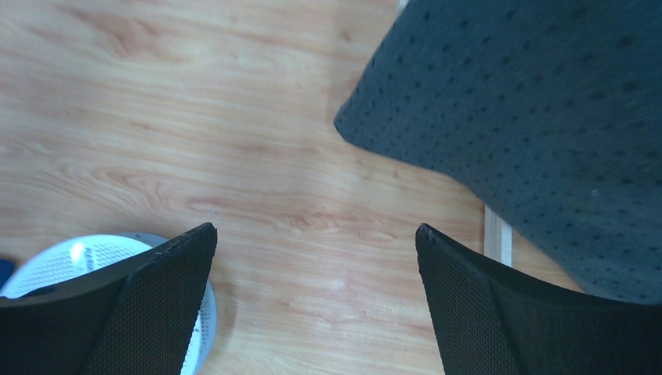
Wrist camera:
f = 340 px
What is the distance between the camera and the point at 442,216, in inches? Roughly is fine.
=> Approximately 17in
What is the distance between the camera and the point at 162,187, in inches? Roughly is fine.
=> Approximately 16in
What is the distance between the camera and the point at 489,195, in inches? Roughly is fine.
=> Approximately 14in
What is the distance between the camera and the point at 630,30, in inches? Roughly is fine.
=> Approximately 5in
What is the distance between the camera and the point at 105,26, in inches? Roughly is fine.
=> Approximately 17in
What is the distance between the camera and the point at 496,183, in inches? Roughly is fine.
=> Approximately 13in
